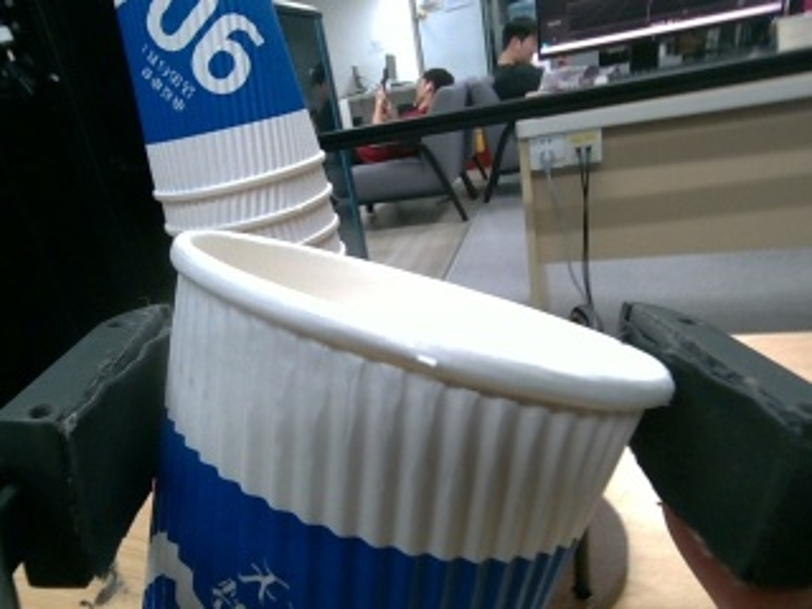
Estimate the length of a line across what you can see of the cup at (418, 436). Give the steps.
True size: about 5.7 cm
Edges: (166, 418), (619, 452)
Size in the image = sqrt((619 - 166)^2 + (452 - 418)^2) = 454 px
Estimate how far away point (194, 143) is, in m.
0.215
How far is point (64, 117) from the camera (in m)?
1.218
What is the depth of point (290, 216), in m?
0.230
